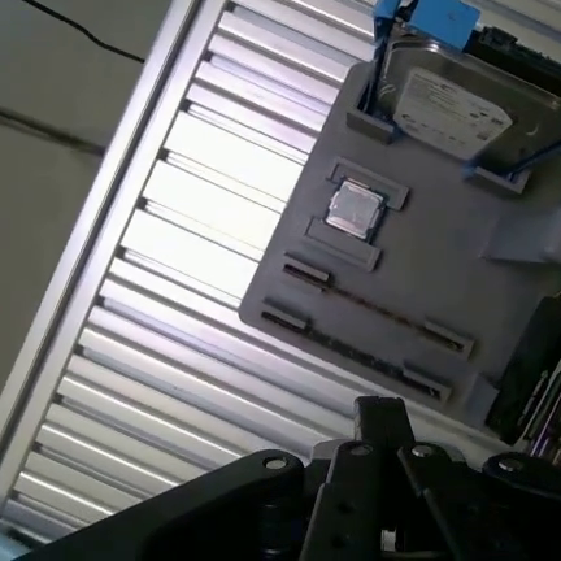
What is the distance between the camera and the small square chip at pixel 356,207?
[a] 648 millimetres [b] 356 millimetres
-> b
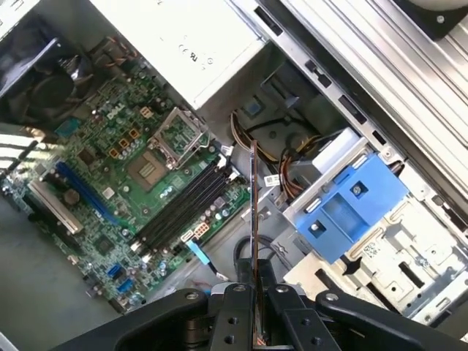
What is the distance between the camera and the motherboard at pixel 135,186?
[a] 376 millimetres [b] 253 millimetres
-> a
